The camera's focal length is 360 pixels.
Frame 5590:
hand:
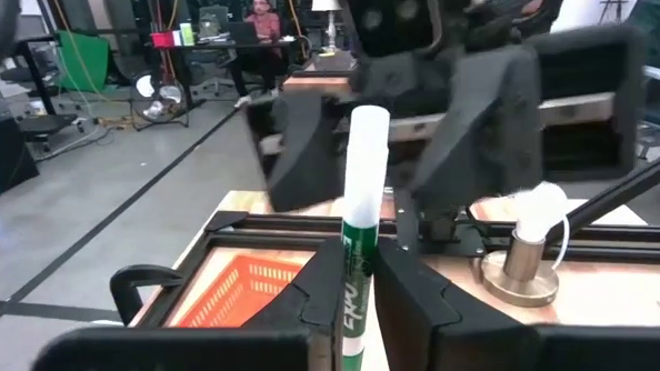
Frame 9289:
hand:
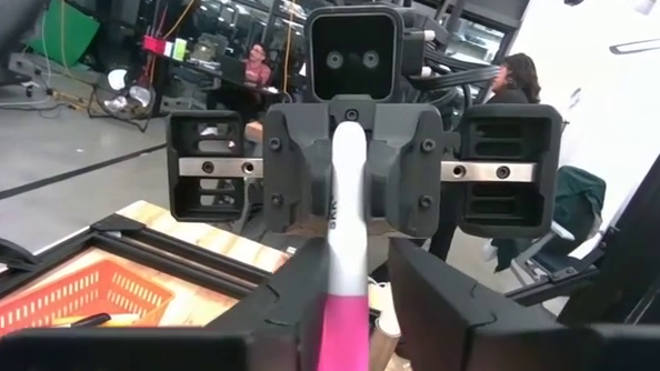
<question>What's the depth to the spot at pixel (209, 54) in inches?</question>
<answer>150.4</answer>
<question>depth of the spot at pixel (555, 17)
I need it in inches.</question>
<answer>146.1</answer>
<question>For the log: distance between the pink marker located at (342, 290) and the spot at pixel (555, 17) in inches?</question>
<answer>182.3</answer>
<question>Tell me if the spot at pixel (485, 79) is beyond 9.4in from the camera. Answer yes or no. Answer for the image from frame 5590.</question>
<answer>no</answer>
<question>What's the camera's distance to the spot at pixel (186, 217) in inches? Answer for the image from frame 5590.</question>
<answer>90.5</answer>
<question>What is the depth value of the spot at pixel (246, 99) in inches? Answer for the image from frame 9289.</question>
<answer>154.2</answer>
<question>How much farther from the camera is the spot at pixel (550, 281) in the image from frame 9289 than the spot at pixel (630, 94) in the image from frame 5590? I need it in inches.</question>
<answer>14.5</answer>
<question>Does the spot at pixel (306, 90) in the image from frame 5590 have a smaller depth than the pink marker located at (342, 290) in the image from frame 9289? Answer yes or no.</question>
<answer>no</answer>
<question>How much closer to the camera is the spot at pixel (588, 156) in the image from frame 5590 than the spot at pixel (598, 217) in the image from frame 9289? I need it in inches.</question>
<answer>88.2</answer>
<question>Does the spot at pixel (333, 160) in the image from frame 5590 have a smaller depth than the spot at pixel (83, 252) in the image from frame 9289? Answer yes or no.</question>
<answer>yes</answer>
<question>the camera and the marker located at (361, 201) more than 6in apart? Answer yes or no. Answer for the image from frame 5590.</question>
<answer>no</answer>
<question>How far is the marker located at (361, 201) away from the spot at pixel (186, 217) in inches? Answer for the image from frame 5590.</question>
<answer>94.7</answer>
